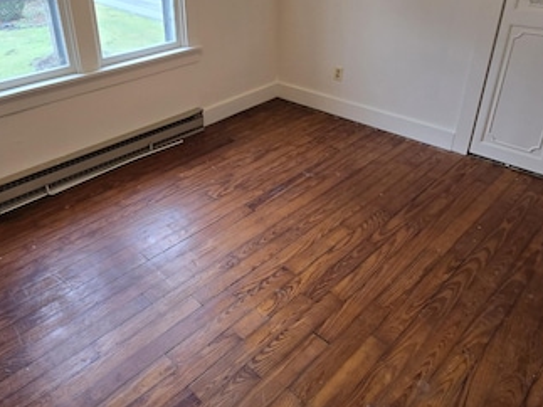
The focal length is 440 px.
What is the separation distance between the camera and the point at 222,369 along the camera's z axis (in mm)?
1720

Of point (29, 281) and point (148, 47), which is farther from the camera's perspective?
point (148, 47)

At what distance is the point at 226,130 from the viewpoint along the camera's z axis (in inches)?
134

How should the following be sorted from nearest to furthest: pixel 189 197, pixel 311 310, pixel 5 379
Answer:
pixel 5 379 → pixel 311 310 → pixel 189 197

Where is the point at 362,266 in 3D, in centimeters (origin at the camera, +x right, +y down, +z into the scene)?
(41, 27, 219)

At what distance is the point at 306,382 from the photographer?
170cm

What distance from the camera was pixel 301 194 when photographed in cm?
268

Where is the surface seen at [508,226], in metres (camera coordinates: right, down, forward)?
(1.20, 0.09, 2.49)

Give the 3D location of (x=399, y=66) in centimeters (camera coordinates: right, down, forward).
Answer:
(90, -100, 317)

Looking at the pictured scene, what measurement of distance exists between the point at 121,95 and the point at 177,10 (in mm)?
723

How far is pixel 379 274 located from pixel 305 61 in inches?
85.1

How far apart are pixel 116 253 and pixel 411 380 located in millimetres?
1397

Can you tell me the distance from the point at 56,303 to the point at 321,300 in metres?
1.16

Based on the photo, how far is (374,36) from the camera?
125 inches

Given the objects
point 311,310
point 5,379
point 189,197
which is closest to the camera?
point 5,379

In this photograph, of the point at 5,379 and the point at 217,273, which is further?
the point at 217,273

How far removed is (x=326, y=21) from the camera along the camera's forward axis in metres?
3.38

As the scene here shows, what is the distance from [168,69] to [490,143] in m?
2.19

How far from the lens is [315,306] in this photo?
198 cm

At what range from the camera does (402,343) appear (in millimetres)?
1858

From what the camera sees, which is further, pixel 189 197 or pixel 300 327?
pixel 189 197

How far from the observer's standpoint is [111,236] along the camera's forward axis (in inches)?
90.7

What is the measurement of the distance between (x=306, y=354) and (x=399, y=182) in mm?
1400
